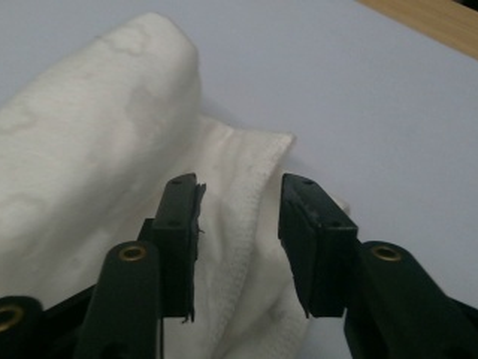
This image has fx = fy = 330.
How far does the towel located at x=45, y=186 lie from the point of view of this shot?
87mm.
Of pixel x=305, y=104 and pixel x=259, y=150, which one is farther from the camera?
Pixel x=305, y=104.
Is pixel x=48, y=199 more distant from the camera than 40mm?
Yes.
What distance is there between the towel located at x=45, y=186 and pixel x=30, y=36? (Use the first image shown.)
139mm.
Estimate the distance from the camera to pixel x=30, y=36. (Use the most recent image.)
176mm.
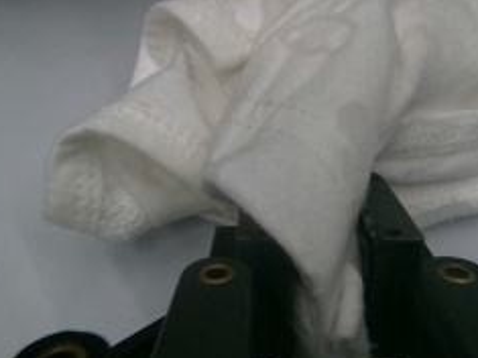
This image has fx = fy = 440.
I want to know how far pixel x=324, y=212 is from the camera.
87mm.
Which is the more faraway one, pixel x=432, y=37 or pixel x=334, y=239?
Pixel x=432, y=37.
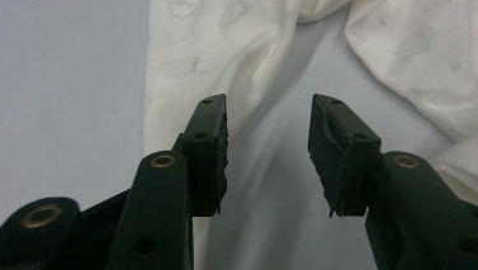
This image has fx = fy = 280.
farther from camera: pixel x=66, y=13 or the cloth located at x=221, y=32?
Pixel x=66, y=13.
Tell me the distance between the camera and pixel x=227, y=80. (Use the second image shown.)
142mm.
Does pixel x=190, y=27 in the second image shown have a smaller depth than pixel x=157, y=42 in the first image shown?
No.
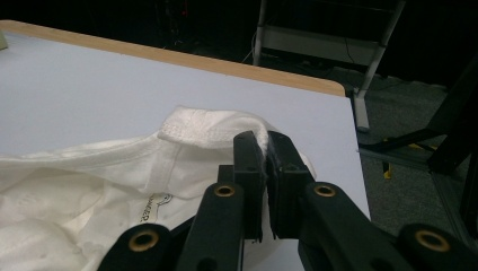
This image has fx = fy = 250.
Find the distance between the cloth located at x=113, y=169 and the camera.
196mm.
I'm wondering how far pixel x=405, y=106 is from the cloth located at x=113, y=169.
1977mm.
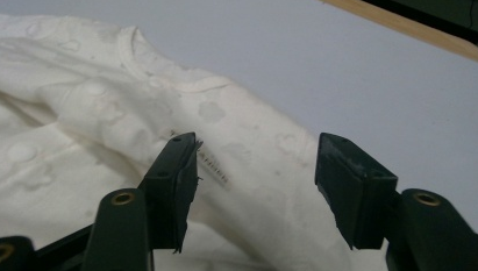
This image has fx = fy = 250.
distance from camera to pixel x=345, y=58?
247mm.
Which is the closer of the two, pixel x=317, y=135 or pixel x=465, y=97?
Pixel x=317, y=135.
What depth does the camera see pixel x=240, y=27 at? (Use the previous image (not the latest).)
1704mm.
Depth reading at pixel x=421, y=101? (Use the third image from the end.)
117mm.
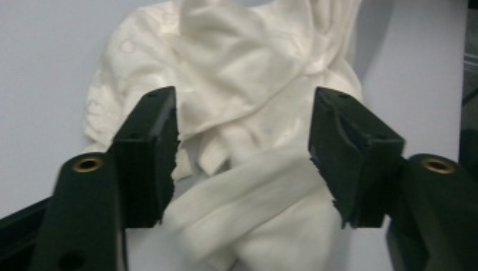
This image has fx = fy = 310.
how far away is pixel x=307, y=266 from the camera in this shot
171mm.
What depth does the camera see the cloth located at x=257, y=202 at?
177mm.
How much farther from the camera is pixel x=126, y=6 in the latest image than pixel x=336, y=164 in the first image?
177mm.
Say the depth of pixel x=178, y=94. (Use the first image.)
127mm.
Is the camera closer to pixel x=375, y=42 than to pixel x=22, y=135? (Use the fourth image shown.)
No.
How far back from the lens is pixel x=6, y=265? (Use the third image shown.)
49mm.
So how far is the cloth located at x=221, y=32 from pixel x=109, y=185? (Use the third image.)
99mm.
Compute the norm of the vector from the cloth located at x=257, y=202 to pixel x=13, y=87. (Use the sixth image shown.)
252mm.
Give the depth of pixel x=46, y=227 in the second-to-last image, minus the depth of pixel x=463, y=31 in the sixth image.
-184mm.
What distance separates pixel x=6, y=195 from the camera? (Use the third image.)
141mm.
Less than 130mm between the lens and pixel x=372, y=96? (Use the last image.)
No.
